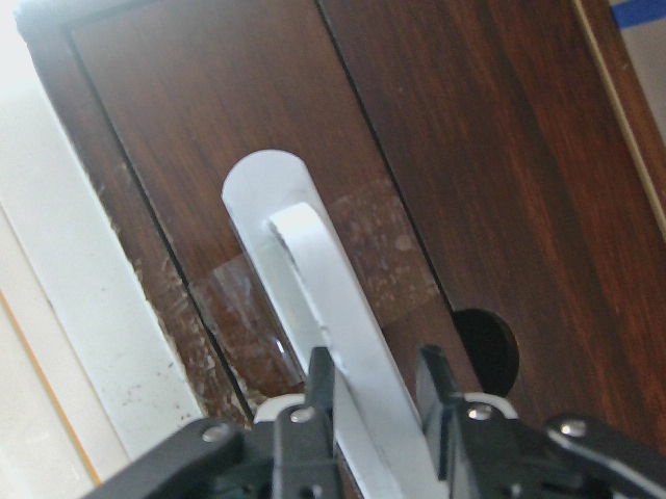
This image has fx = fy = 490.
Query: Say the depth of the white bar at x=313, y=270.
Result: 5.2 inches
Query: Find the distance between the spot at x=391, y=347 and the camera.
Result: 6.8 inches
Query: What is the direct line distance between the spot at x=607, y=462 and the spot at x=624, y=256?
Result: 5.0 inches
